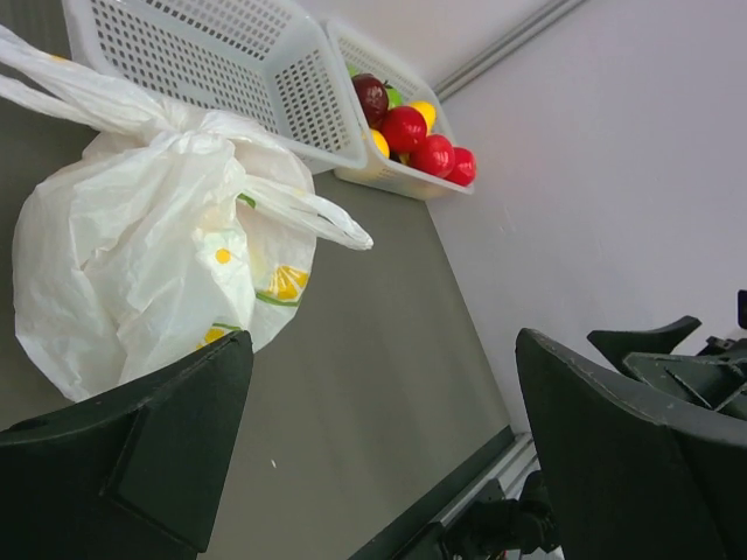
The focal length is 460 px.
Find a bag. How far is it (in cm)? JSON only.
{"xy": [172, 239], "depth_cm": 30.6}
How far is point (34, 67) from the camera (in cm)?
30.9
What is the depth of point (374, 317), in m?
0.665
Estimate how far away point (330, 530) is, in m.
0.467
